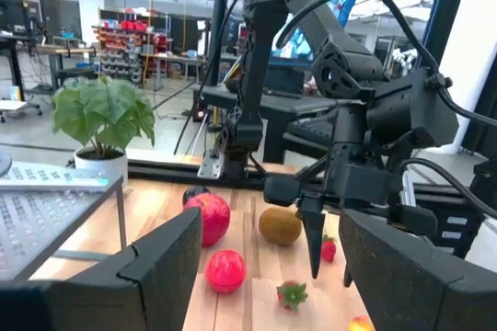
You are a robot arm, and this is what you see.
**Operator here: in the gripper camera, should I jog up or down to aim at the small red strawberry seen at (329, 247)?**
down

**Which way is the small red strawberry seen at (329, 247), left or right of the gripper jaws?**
right

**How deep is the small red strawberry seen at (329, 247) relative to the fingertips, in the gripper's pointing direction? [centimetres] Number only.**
30.5

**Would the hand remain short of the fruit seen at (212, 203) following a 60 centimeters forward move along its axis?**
no

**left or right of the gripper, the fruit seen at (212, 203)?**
left

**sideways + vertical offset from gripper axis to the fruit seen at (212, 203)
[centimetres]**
left by 6.3, then down by 15.9

